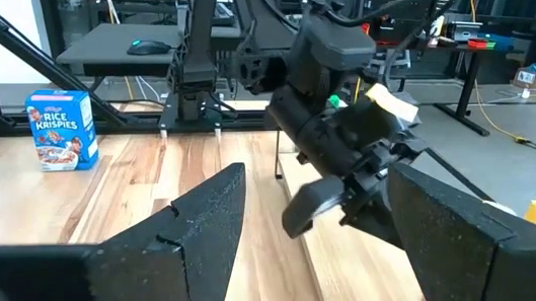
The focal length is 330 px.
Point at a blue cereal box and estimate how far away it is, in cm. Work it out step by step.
Pixel: (58, 108)
Edges: (56, 90), (68, 169)
Size in pixels = √((68 − 56)² + (169 − 90)²) = 80 px
Physical size ≈ 13.0 cm
Depth = focal length × physical size ÷ size in pixels = 330 × 13.0 ÷ 80 = 53.6 cm
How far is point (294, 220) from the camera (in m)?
0.256
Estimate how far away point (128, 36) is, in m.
1.198
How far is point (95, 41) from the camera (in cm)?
110.8
